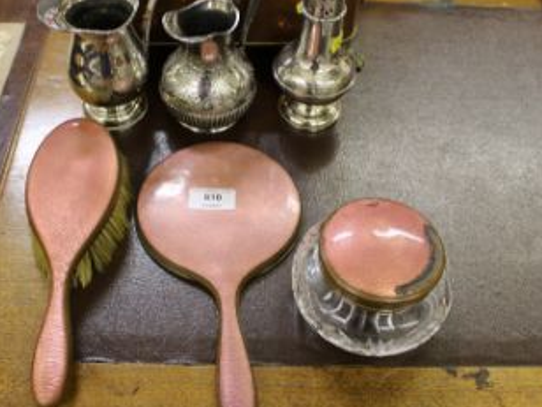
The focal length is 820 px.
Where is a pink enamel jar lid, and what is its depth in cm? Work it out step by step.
Location: (380, 252)
Endpoints: (321, 231), (442, 272)
Size in pixels = √((442 - 321)² + (272 - 231)²) = 128 px
Actual size ≈ 9.3 cm
Depth = focal length · actual size / size in pixels = 820 · 9.3 / 128 = 59.6 cm
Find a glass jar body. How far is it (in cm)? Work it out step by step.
Location: (359, 316)
Endpoints: (292, 284), (432, 335)
Size in pixels = √((432 - 292)² + (335 - 284)²) = 149 px
Actual size ≈ 11.5 cm
Depth = focal length · actual size / size in pixels = 820 · 11.5 / 149 = 63.3 cm
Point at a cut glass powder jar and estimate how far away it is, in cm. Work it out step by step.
Location: (372, 279)
Endpoints: (310, 229), (439, 328)
Size in pixels = √((439 - 310)² + (328 - 229)²) = 163 px
Actual size ≈ 12.0 cm
Depth = focal length · actual size / size in pixels = 820 · 12.0 / 163 = 60.4 cm
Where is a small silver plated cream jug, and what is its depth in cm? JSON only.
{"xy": [108, 44], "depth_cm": 69.9}
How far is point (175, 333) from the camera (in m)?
0.643
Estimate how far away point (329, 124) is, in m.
0.787
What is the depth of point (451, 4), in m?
0.913
